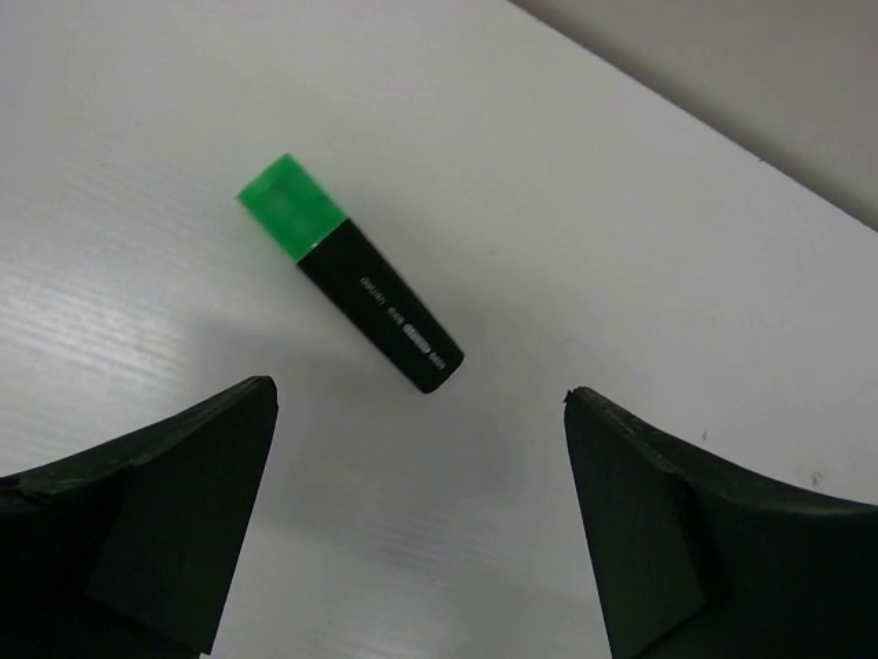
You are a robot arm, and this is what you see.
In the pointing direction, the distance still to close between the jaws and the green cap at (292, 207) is 8 centimetres.
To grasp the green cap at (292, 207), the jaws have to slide left.
